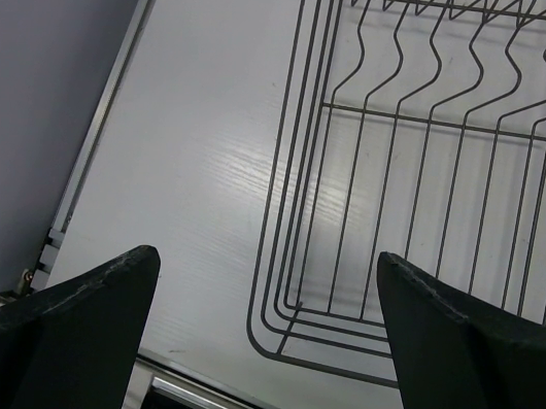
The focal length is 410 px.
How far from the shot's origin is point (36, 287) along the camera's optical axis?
17.37 inches

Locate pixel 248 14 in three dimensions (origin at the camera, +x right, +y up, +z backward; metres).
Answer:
(-0.024, 0.192, -0.413)

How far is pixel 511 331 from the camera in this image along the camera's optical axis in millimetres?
73

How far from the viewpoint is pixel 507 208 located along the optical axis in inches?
14.69

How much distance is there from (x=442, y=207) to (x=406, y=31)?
0.175m

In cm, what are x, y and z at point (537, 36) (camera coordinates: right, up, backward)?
(25.0, 15.9, -37.7)

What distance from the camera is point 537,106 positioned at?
0.374 m

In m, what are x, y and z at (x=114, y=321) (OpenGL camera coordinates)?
(-0.045, -0.033, -0.115)

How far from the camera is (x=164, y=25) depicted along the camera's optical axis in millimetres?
423

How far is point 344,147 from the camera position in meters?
0.394

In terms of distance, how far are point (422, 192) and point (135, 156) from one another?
0.949ft

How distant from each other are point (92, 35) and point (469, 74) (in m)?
0.381

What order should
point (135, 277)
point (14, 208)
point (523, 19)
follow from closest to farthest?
point (135, 277), point (523, 19), point (14, 208)

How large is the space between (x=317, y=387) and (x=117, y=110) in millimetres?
345

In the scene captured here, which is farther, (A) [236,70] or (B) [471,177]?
(A) [236,70]

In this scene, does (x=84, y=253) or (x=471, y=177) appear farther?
(x=84, y=253)

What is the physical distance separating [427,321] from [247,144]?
328mm

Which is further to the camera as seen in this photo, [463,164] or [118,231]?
[118,231]

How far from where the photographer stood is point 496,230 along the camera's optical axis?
0.373 m

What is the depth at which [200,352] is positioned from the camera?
0.402 metres

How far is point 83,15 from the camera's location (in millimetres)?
408

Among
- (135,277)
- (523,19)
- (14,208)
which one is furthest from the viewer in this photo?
(14,208)

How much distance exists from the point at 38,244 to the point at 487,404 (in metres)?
0.489
